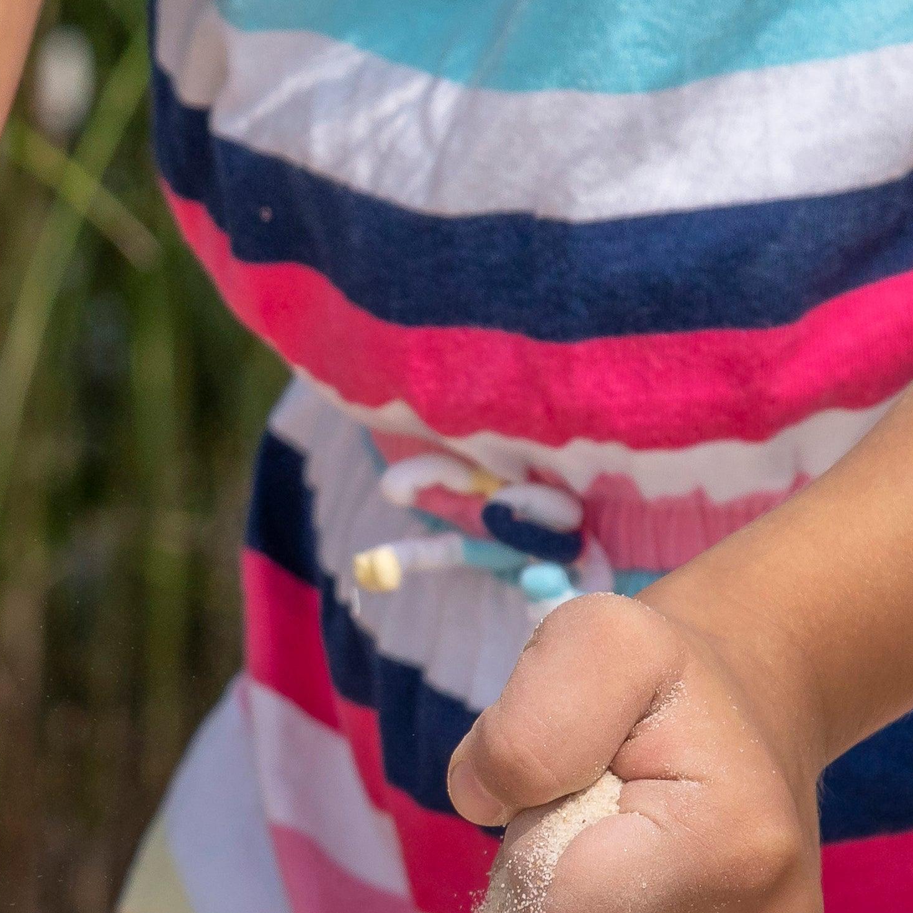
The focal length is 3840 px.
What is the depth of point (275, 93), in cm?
77.8
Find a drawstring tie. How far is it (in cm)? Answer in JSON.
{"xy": [505, 541], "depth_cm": 77.5}
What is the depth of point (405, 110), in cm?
75.7
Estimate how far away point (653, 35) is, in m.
0.732
